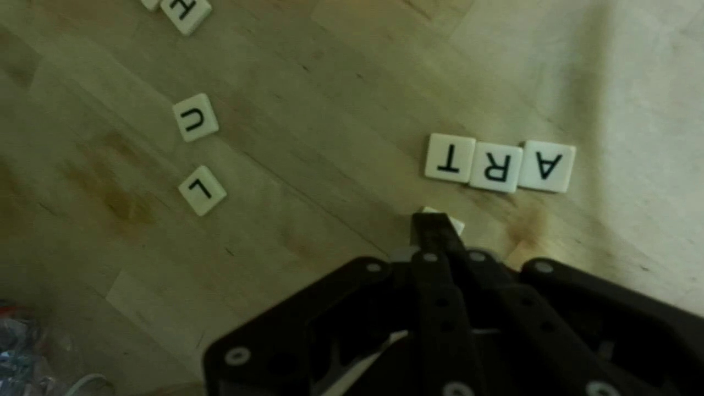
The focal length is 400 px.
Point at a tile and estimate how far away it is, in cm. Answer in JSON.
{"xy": [548, 157], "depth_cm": 16.0}
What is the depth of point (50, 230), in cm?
23.0
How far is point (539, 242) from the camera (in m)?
0.170
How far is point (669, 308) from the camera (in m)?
0.101
